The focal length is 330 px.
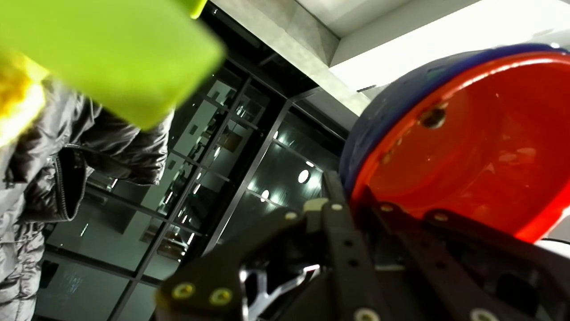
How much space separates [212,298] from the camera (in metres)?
0.084

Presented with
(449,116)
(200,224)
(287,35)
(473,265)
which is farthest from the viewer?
(200,224)

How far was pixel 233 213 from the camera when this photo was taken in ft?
15.858

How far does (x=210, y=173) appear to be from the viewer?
15.379ft

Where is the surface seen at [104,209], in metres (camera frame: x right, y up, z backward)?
(-2.387, -0.644, -4.313)

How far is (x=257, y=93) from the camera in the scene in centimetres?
488.4

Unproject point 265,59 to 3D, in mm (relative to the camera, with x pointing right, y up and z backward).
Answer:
(-282, 1438, -4654)

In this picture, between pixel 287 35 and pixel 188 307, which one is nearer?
pixel 188 307

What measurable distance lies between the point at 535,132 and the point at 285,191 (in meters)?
4.961

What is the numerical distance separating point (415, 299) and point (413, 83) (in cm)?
8.4

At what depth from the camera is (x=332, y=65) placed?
14.521 ft

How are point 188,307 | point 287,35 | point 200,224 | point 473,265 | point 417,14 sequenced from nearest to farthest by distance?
point 188,307
point 473,265
point 417,14
point 287,35
point 200,224

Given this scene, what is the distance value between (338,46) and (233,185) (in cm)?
245.9

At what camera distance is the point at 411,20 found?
3315 millimetres

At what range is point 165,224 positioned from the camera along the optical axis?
451.2 centimetres

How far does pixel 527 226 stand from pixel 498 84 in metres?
0.083

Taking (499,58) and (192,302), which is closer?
(192,302)

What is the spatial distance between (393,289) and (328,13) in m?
4.584

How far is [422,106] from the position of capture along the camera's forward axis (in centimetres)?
12.1

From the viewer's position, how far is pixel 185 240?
15.190 ft

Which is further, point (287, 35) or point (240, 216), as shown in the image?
point (240, 216)

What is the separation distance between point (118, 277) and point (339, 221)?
5.036 meters

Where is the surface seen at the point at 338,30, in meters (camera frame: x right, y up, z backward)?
(0.722, 1.768, -4.430)
